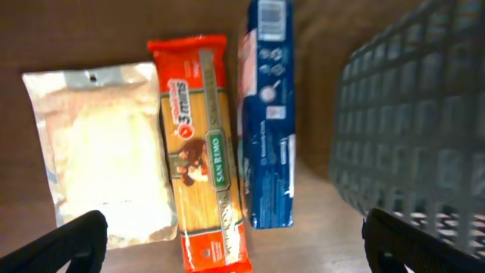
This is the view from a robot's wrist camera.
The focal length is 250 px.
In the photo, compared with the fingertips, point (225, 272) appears lower.
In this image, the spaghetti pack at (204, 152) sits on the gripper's left.
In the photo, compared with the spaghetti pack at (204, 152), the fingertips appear lower.
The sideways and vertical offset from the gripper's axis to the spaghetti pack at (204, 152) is 0.05 metres to the left and 0.08 metres down.
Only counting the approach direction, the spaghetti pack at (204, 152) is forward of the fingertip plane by 0.20 metres.
